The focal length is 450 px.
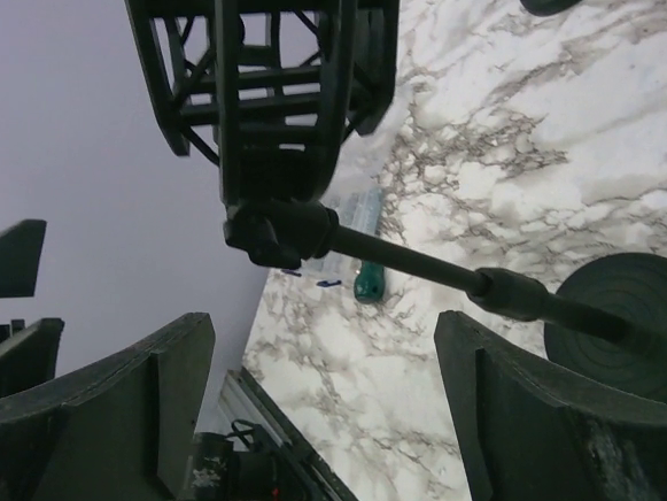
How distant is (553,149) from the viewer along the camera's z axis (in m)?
0.39

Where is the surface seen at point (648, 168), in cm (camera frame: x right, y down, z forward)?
(22.4, -5.9, 31.4)

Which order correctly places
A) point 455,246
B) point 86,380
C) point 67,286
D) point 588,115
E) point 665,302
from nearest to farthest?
point 86,380
point 665,302
point 588,115
point 455,246
point 67,286

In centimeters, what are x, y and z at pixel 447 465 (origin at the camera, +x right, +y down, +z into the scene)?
(10.0, 19.0, 39.0)

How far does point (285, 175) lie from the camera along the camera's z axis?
132 mm

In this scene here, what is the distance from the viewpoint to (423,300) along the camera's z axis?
1.557ft

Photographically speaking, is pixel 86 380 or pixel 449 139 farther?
pixel 449 139

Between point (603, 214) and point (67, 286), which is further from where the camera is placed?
point (67, 286)

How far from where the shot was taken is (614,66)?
0.36m

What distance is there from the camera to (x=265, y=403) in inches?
28.17

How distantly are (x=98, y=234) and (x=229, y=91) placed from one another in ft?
2.47

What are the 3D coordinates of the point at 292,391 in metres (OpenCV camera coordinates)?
(-0.060, 0.205, 0.654)

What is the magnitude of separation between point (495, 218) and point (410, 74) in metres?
0.29

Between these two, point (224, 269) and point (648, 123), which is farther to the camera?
point (224, 269)

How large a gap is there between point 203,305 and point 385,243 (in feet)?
2.32

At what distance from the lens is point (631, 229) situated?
31.2 cm

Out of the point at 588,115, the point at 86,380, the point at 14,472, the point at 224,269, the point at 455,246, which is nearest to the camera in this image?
the point at 14,472

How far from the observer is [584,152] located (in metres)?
0.36

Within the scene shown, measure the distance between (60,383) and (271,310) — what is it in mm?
713

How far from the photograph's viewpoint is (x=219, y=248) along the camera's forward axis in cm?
84.3

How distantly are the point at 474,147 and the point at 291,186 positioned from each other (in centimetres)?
38.2

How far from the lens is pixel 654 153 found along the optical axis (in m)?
0.31

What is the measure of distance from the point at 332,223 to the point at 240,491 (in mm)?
536
